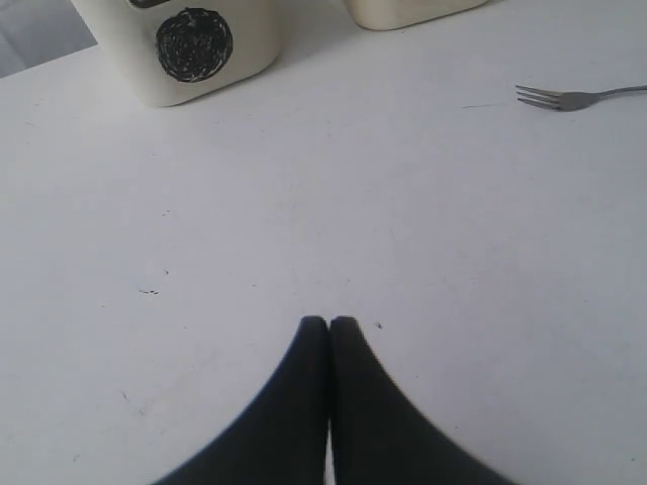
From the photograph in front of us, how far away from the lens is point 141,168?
0.421 meters

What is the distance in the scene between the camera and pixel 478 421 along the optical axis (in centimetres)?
22.2

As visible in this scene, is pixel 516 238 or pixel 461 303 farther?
pixel 516 238

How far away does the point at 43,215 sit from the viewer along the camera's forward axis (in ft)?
1.318

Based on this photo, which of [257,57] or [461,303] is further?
[257,57]

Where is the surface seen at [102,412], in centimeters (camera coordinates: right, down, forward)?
(-11.6, 10.2, 26.5)

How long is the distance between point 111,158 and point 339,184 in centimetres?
21.9

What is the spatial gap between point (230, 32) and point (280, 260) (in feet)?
0.786

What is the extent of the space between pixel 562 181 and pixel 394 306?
137 millimetres

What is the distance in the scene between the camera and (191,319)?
0.969ft

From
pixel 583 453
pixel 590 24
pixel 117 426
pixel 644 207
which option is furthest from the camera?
pixel 590 24

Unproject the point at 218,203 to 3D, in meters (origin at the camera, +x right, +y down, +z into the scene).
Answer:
(-0.076, -0.012, 0.367)

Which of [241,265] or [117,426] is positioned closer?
[117,426]

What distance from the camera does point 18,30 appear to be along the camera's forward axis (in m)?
0.664

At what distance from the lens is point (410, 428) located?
0.072 metres

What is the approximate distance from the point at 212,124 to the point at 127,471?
29.1 centimetres

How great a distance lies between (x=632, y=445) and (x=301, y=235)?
0.202 meters

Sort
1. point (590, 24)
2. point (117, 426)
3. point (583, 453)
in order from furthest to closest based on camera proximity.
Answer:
point (590, 24) → point (117, 426) → point (583, 453)

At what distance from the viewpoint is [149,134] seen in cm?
45.7

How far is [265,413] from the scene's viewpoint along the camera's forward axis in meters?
0.076

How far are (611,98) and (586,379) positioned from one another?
224mm

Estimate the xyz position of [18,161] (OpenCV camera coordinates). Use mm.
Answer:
(-285, -55, 472)

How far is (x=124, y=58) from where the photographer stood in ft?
1.440
